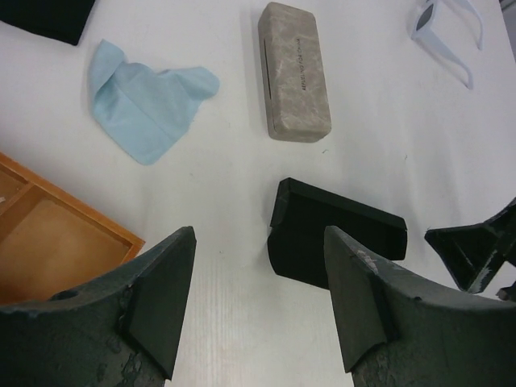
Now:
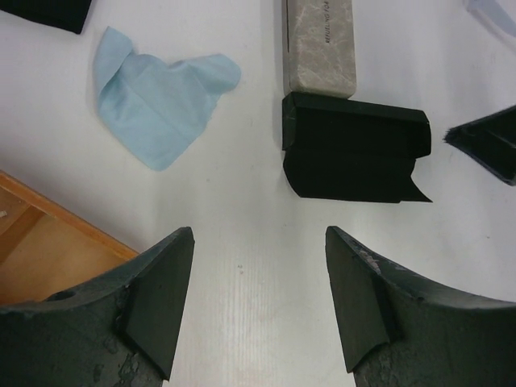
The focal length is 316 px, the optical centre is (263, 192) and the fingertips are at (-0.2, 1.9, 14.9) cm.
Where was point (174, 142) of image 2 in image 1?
[160, 140]
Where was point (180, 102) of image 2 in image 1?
[166, 105]
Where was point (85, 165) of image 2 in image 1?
[80, 158]
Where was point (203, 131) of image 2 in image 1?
[186, 131]
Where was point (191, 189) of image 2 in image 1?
[176, 182]
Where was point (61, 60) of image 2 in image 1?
[59, 66]
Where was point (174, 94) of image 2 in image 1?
[161, 98]
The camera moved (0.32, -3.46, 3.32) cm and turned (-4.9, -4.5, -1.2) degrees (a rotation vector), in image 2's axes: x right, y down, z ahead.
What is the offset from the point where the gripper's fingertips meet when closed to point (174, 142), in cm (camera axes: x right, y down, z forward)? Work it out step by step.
Match in image 1: (160, 140)
Lens distortion: small
Corrected for the turn = (160, 140) rotated by (4.9, 4.5, 1.2) degrees = (187, 111)
Shift in y = 111 - 142 = -31 px
Pixels from centre = 111 - 192 = -81 px
Depth = (focal length · move down - pixels from centre · move ahead) / shift = (316 · (-3.46) - (-81) · 3.32) / (-31) = (-1093.36 - (-268.92)) / (-31) = -824.44 / (-31) = 26.6 cm
Right of the camera = (x - centre x) · depth / focal length = (174 - 263) · 26.6 / 316 = -7.5 cm
Down from the camera = (y - centre y) · depth / focal length = (142 - 192) · 26.6 / 316 = -4.2 cm
From the fingertips = (right, down, depth) - fingertips = (-7.5, -4.2, 26.6) - (-0.2, 1.9, 14.9) = (-7.3, -6.1, 11.7) cm
Would the fingertips close on that exact spot? no
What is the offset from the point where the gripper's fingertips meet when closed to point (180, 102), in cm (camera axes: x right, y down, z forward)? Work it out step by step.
Match in image 1: (166, 105)
Lens distortion: small
Corrected for the turn = (166, 105) rotated by (4.9, 4.5, 1.2) degrees = (192, 76)
Shift in y = 76 - 102 = -26 px
Pixels from centre = 76 - 192 = -116 px
Depth = (focal length · move down - pixels from centre · move ahead) / shift = (316 · (-3.46) - (-116) · 3.32) / (-26) = (-1093.36 - (-385.12)) / (-26) = -708.24 / (-26) = 27.2 cm
Right of the camera = (x - centre x) · depth / focal length = (180 - 263) · 27.2 / 316 = -7.1 cm
Down from the camera = (y - centre y) · depth / focal length = (102 - 192) · 27.2 / 316 = -7.7 cm
From the fingertips = (right, down, depth) - fingertips = (-7.1, -7.7, 27.2) - (-0.2, 1.9, 14.9) = (-6.9, -9.6, 12.3) cm
Would the fingertips close on that exact spot? no
